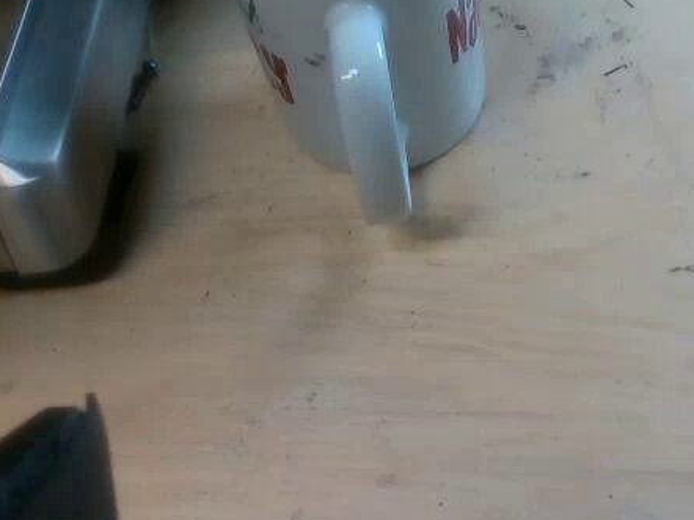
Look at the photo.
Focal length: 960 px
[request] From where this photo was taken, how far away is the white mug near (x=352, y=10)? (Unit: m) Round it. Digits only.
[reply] 0.29
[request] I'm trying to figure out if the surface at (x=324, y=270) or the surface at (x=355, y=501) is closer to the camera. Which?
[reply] surface at (x=355, y=501)
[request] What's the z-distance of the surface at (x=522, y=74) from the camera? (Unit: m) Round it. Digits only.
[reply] 0.38
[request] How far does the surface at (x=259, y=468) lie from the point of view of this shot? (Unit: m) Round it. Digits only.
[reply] 0.30
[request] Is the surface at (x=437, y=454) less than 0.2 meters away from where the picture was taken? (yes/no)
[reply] No
